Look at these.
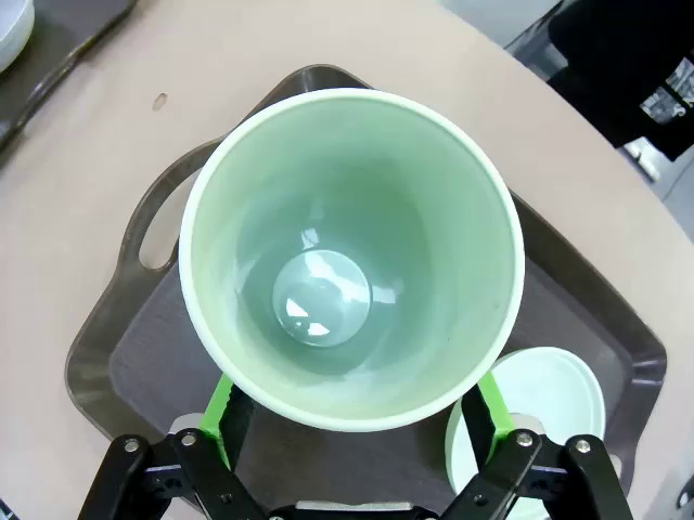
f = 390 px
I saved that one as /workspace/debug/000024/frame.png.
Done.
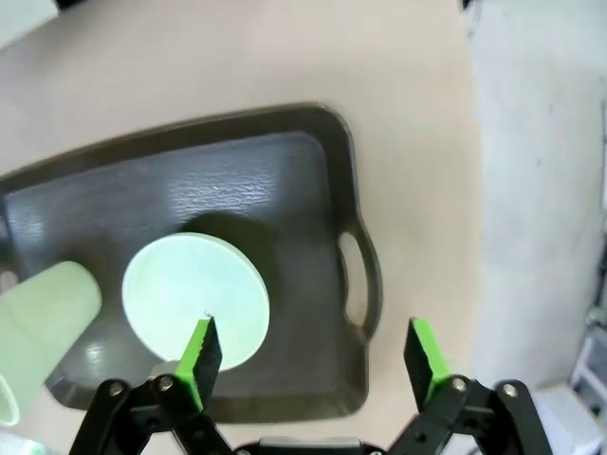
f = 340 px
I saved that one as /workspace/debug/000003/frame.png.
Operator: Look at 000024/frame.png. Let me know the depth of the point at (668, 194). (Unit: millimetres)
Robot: 1390 mm
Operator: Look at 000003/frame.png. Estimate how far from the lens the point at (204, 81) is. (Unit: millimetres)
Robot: 246 mm
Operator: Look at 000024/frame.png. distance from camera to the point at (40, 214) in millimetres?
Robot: 235 mm
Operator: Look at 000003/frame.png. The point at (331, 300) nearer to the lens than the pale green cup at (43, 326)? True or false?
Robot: false
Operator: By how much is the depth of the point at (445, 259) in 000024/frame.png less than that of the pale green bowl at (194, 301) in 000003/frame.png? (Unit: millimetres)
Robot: 119 mm
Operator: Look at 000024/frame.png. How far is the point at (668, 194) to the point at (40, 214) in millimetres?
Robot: 2089 mm
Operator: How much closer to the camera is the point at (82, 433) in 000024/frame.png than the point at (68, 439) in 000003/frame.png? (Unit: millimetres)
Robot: 157 mm
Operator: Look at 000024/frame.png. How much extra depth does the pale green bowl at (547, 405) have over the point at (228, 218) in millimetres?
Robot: 118 mm
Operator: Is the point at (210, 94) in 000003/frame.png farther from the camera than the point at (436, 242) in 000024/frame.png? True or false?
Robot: true
